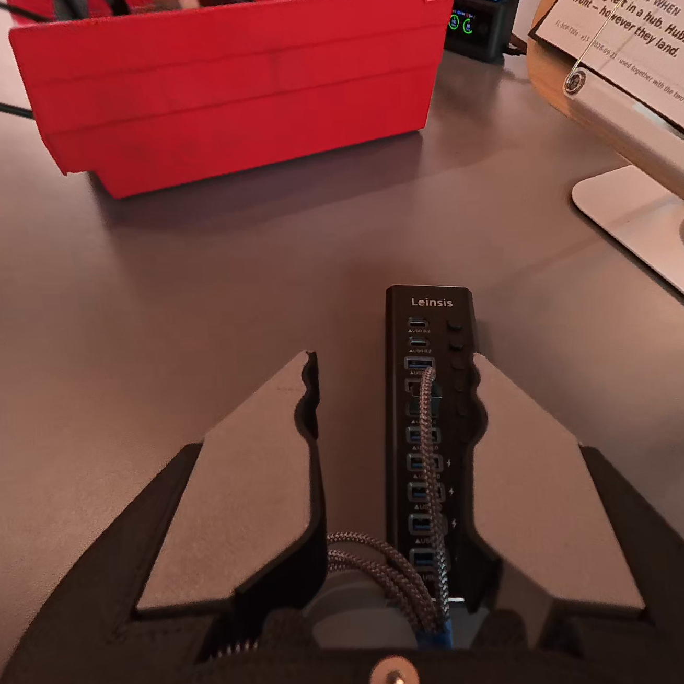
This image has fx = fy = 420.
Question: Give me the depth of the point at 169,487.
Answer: approx. 83 millimeters

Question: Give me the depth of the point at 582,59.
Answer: approx. 246 millimeters

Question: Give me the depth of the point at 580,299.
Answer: approx. 267 millimeters

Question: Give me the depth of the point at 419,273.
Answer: approx. 288 millimeters

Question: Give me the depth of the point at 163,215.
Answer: approx. 334 millimeters

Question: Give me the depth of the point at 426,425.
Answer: approx. 183 millimeters

